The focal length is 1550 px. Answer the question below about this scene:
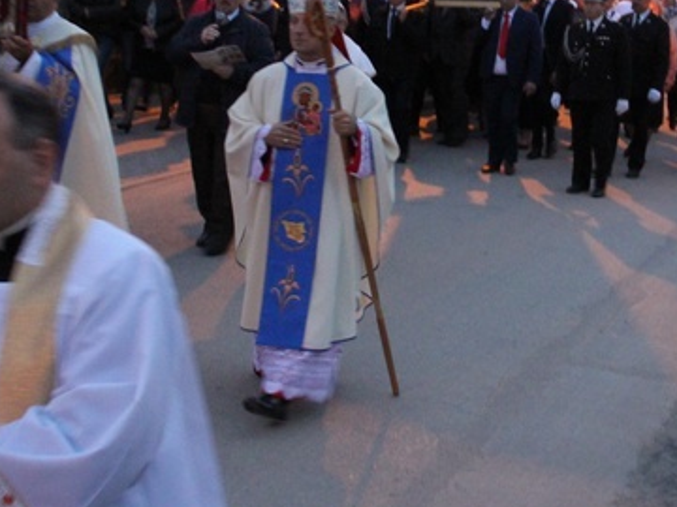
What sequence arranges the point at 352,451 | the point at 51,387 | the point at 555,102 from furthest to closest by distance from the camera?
the point at 555,102 → the point at 352,451 → the point at 51,387

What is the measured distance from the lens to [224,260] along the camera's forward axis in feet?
34.1

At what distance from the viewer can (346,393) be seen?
24.3 ft

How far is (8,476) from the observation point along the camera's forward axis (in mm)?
2656

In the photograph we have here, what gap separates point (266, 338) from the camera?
697 centimetres

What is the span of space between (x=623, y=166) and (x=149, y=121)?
5.06 m

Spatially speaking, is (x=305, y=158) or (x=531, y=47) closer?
(x=305, y=158)

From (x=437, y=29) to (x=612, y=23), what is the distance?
97.9 inches

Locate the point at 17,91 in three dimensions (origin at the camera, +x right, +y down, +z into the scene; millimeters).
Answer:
(-596, -302, 2862)

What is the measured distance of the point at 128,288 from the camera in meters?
2.78

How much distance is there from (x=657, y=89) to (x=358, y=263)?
857 centimetres

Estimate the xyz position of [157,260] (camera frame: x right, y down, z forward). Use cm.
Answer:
(-34, 1, 288)

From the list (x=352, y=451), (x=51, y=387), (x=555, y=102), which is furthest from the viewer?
(x=555, y=102)

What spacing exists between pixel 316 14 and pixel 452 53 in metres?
9.26

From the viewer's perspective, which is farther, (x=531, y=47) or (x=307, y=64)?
(x=531, y=47)

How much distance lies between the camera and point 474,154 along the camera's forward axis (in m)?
16.1

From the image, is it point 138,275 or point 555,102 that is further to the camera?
point 555,102

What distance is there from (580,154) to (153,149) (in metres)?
4.06

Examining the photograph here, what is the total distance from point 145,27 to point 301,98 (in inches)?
327

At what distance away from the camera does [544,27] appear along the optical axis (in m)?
16.1

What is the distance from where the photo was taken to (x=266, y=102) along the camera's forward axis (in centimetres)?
728

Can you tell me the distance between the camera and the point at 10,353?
2.75 m

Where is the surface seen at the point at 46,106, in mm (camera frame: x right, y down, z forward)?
(-550, -277, 2896)
